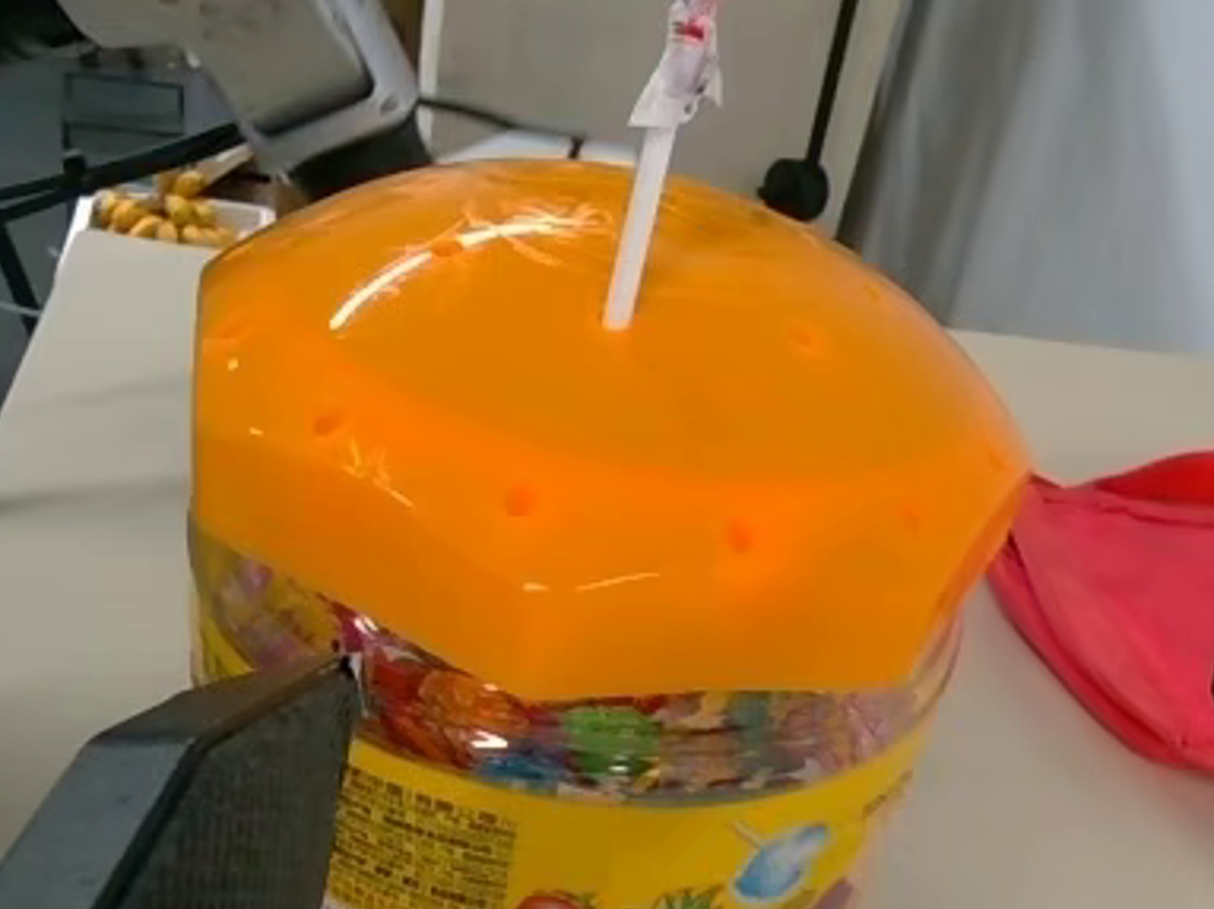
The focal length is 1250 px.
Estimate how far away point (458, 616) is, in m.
0.156
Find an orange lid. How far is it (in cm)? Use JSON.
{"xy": [749, 492], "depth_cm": 16.4}
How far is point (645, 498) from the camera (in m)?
0.158
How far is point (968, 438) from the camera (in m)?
0.198
